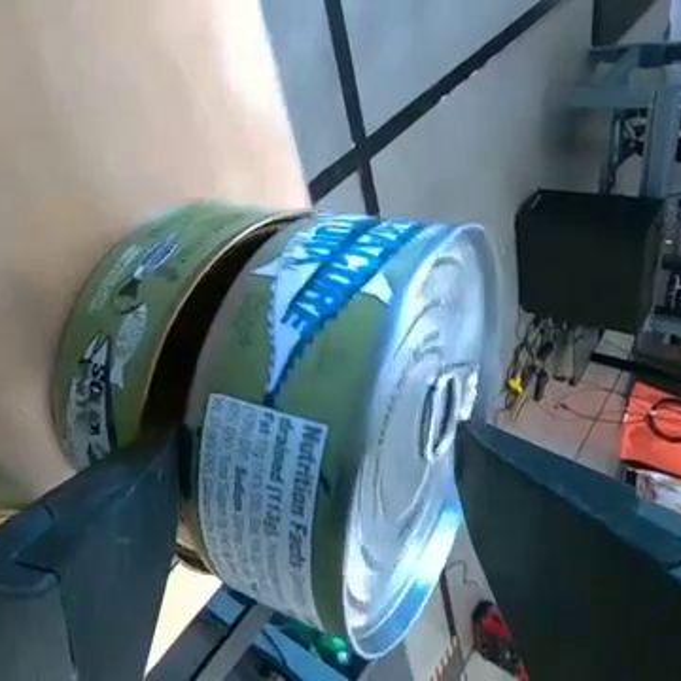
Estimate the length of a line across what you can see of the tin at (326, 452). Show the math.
Real size: about 7.3 cm
Endpoints: (286, 613), (386, 219)
Size in pixels = sqrt((386 - 286)^2 + (613 - 219)^2) = 406 px
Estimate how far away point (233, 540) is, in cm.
10.6
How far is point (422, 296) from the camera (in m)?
0.104
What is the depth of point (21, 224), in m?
0.120
